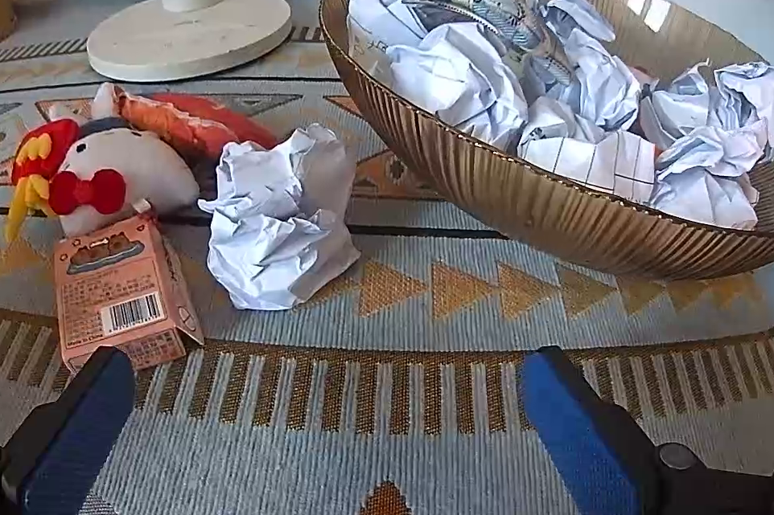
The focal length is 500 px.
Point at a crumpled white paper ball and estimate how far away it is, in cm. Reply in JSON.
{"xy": [279, 222], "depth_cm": 15.1}
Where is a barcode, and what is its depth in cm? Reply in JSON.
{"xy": [133, 312], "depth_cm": 14.9}
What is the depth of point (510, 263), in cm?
19.0
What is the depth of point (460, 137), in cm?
12.8
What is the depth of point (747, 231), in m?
0.10
